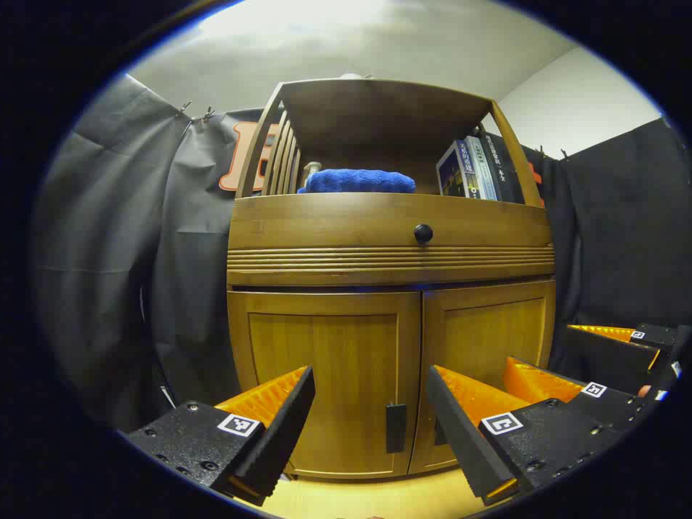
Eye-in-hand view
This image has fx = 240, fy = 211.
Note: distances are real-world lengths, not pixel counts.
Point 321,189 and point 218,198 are 511 millimeters apart.
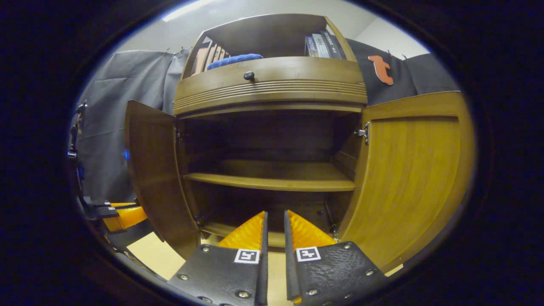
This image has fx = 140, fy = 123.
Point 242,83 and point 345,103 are 247 millimeters apart.
